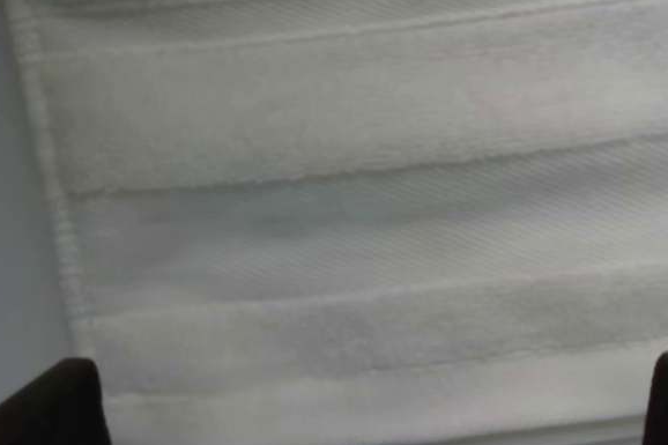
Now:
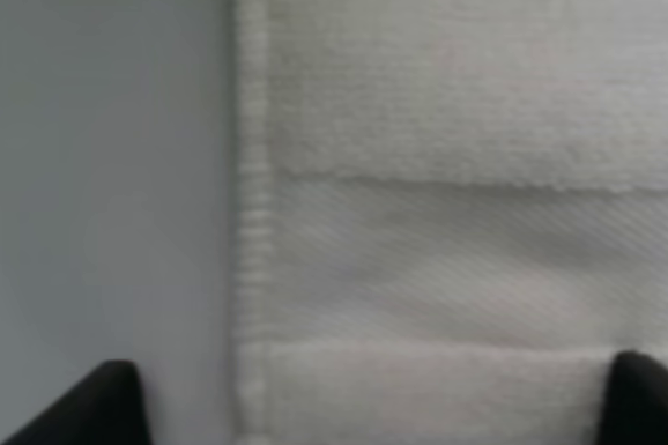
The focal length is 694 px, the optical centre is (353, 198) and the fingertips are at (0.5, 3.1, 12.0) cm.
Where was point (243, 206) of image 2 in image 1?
[53, 222]
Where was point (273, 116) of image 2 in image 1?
[57, 157]
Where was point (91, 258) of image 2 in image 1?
out of view
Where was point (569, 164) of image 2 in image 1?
[259, 164]
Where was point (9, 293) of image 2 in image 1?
out of view
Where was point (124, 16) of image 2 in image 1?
out of view
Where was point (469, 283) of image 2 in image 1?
[226, 257]
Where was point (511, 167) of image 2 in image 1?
[221, 171]
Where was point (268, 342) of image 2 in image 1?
[91, 318]
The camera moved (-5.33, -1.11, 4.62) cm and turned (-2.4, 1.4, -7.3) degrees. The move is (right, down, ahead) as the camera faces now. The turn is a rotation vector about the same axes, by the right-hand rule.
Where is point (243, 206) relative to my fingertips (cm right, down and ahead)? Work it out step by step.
In image 1: (53, 222)
Lens distortion: small
Corrected for the turn = (53, 222) rotated by (2.4, -1.4, 7.3) degrees = (34, 153)
Parallax in x = 34 - 243 = -209 px
Pixels from centre = 34 - 353 = -319 px
Depth = (focal length * move right - pixels from centre * move ahead) / parallax = (694 * (-5.33) - (-319) * 4.62) / (-209) = (-3699.02 - (-1473.78)) / (-209) = -2225.24 / (-209) = 10.6 cm
Right of the camera = (x - centre x) * depth / focal length = (243 - 353) * 10.6 / 694 = -1.7 cm
Down from the camera = (y - centre y) * depth / focal length = (206 - 198) * 10.6 / 694 = 0.1 cm
From the fingertips = (right, down, depth) - fingertips = (-1.7, 0.1, 10.6) - (0.5, 3.1, 12.0) = (-2.2, -3.0, -1.4) cm
Between the fingers? no
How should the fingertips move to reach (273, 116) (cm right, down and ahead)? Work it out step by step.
In image 1: (57, 157)
Lens distortion: small
Corrected for the turn = (57, 157) rotated by (2.4, -1.4, 7.3) degrees = (45, 88)
Parallax in x = 45 - 273 = -228 px
Pixels from centre = 45 - 353 = -308 px
Depth = (focal length * move right - pixels from centre * move ahead) / parallax = (694 * (-5.33) - (-308) * 4.62) / (-228) = (-3699.02 - (-1422.96)) / (-228) = -2276.06 / (-228) = 10.0 cm
Right of the camera = (x - centre x) * depth / focal length = (273 - 353) * 10.0 / 694 = -1.2 cm
Down from the camera = (y - centre y) * depth / focal length = (116 - 198) * 10.0 / 694 = -1.2 cm
From the fingertips = (right, down, depth) - fingertips = (-1.2, -1.2, 10.0) - (0.5, 3.1, 12.0) = (-1.7, -4.3, -2.0) cm
Between the fingers? no
